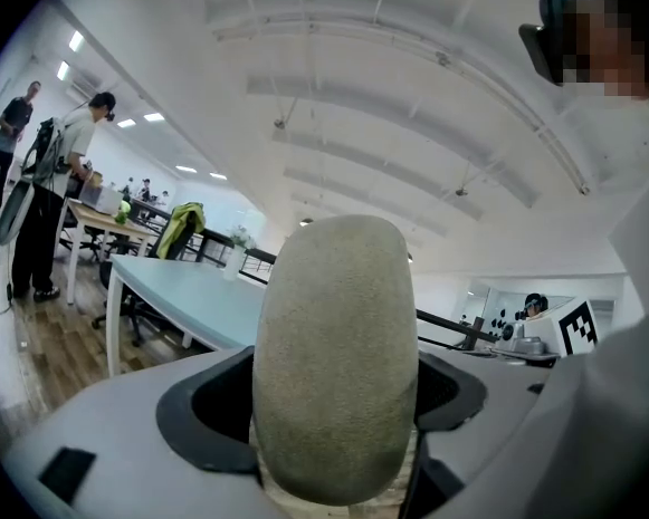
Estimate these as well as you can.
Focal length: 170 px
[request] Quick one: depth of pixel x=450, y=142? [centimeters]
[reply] 198.4 cm.
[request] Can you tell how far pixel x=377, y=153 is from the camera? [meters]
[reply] 3.160 m.
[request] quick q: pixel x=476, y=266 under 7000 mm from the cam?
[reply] Yes.
